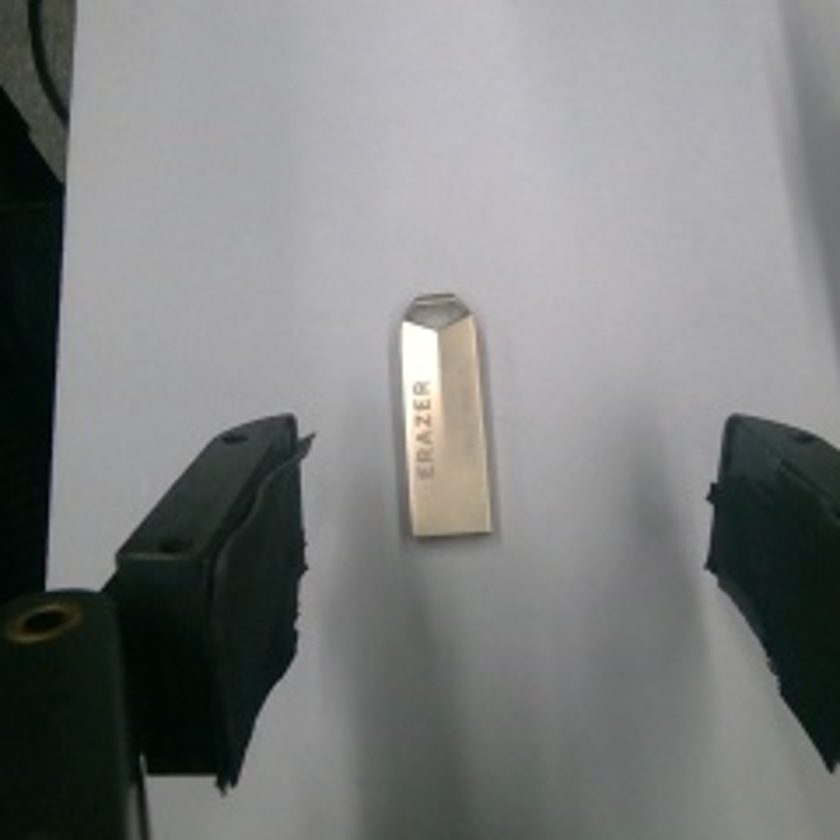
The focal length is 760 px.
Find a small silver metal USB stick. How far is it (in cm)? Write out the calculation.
Position in the image: (446, 421)
Endpoints: (439, 295), (451, 532)
Apparent span = √((451 − 439)² + (532 − 295)²) = 237 px
True span ≈ 3.8 cm
Depth = focal length × true span / apparent span = 760 × 3.8 / 237 = 12.2 cm
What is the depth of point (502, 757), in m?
0.110
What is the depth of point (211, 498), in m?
0.075
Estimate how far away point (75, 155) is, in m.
0.134
